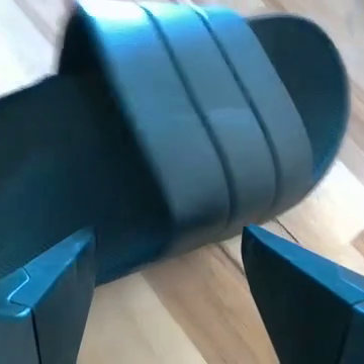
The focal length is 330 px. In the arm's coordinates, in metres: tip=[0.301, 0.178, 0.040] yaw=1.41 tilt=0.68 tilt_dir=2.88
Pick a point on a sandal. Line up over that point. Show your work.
Sandal: at (207, 142)
Where the gripper would land: (174, 239)
Offset right in the image ≈ 0.008 m
Offset up in the image ≈ 0.030 m
Image right, in the arm's axes = (cos(yaw), sin(yaw)) = (cos(1.41), sin(1.41)) = (0.160, 0.987)
Image up, in the arm's axes = (-sin(yaw), cos(yaw)) = (-0.987, 0.160)
Move = offset right × image right + offset up × image up = 0.008 × (0.160, 0.987) + 0.030 × (-0.987, 0.160) = (-0.028, 0.013) m
Goal = tip + move = (0.301, 0.178) + (-0.028, 0.013) = (0.273, 0.191) m
Distance to move = √((-0.028)² + 0.013²) = 0.031 m
Lined up before moving (within 0.02 m)? 0.031 ≥ 0.02, so no
